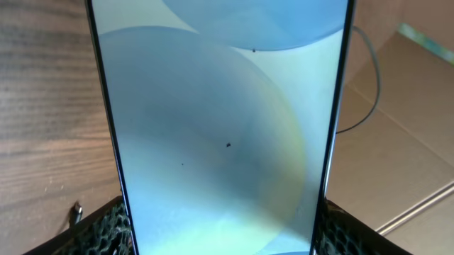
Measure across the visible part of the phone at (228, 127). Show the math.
True size ≈ 7.3 cm
Opposite edges: (110, 127), (335, 127)
Apparent size = 335 - 110 = 225 px
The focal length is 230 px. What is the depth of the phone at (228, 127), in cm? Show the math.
Depth = focal length × true size / apparent size = 230 × 7.3 / 225 = 7.5 cm
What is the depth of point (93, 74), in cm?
14.9
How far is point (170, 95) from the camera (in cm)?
7.2
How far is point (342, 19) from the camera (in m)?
0.06
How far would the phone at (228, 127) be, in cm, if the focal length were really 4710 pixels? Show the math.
Depth = focal length × true size / apparent size = 4710 × 7.3 / 225 = 152.8 cm
